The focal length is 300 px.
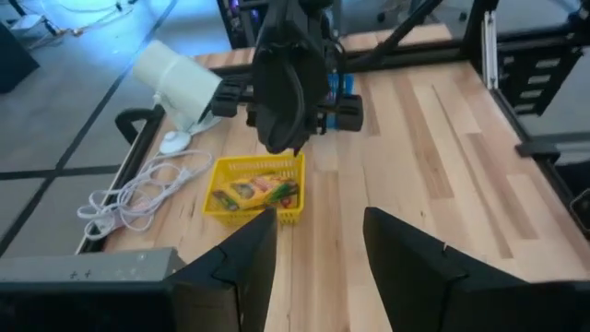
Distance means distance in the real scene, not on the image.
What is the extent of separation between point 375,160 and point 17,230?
7.025 ft

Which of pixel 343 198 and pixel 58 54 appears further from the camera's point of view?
pixel 58 54

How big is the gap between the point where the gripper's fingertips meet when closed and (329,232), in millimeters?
357

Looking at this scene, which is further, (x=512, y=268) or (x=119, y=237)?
(x=119, y=237)

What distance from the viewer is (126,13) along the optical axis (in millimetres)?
3778

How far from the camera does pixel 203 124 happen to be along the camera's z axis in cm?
65.7

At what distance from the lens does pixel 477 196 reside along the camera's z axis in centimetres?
45.7

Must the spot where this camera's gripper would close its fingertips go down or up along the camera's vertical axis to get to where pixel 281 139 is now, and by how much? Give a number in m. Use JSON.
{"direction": "up", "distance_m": 0.047}

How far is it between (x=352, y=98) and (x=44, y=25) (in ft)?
15.468

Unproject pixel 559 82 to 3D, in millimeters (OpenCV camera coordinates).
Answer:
(621, -204, 699)

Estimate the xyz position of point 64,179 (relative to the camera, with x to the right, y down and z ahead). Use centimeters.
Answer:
(-152.2, 6.9, 193.1)

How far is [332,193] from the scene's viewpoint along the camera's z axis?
0.502 m

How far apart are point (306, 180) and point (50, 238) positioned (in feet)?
5.908

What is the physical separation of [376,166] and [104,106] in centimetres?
262.2

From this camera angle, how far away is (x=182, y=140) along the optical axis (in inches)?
24.50

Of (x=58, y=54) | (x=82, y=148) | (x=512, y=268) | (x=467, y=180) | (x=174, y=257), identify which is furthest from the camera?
(x=58, y=54)

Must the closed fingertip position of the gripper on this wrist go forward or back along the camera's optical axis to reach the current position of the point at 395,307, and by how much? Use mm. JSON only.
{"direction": "back", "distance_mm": 28}

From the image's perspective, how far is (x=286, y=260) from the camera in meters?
0.437

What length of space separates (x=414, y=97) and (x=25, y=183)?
8.030 feet

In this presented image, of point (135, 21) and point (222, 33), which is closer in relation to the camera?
point (222, 33)

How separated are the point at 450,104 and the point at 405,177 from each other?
21.6 centimetres

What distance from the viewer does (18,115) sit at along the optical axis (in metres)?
2.540

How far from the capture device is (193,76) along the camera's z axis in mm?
574

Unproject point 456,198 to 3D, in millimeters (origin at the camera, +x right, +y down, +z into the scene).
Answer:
(248, 46, 460)

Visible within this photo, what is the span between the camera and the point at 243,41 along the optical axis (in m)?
2.553

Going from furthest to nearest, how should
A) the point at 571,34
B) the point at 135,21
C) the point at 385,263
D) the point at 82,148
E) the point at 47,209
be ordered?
1. the point at 135,21
2. the point at 82,148
3. the point at 47,209
4. the point at 571,34
5. the point at 385,263

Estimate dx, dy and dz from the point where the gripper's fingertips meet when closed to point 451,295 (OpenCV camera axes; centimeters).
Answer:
(2.0, 0.6, -5.2)
